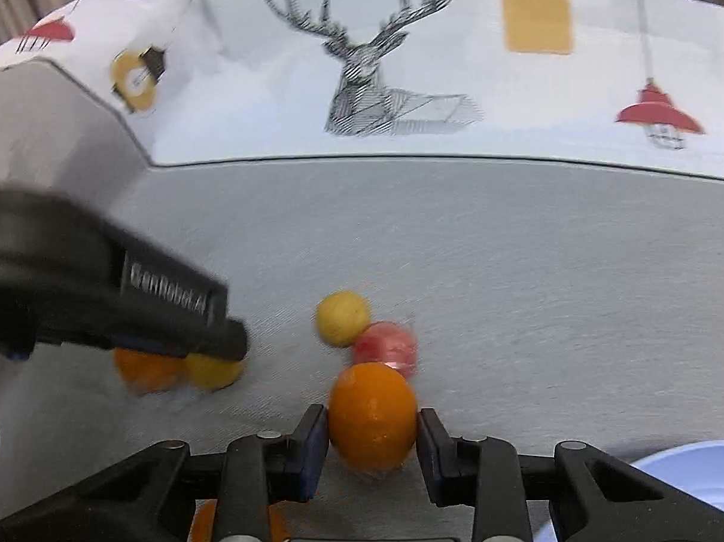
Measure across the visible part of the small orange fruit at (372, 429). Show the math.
Real size: about 3.5 cm
Opposite edges: (372, 362), (372, 471)
Size in the image = 471 - 362 = 109 px
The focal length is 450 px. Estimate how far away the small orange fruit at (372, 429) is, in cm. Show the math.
Depth = focal length * real size / size in the image = 450 * 3.5 / 109 = 14.4 cm
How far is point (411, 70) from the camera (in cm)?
34.2
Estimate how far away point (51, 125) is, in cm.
23.9
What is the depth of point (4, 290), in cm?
6.4
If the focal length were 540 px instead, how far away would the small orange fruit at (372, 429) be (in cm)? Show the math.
Depth = focal length * real size / size in the image = 540 * 3.5 / 109 = 17.3 cm
